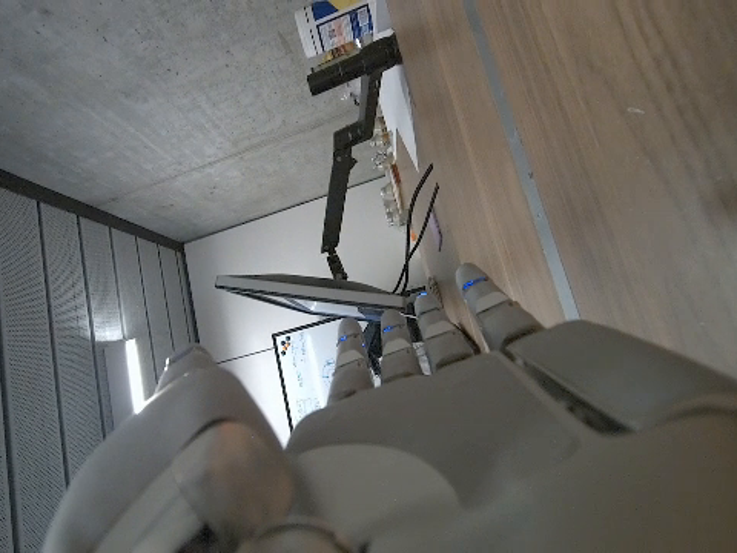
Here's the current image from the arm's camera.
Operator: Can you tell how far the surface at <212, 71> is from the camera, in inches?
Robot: Roughly 47.4 inches
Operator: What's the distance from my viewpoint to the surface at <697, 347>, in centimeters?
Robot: Roughly 14.7 centimeters
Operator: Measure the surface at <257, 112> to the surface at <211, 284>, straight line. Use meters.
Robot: Roughly 1.326 meters
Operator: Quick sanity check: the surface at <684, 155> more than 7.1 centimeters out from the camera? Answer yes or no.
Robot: Yes
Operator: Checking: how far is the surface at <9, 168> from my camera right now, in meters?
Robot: Roughly 1.289 meters
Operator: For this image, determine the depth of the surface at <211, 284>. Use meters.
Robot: Roughly 2.366 meters
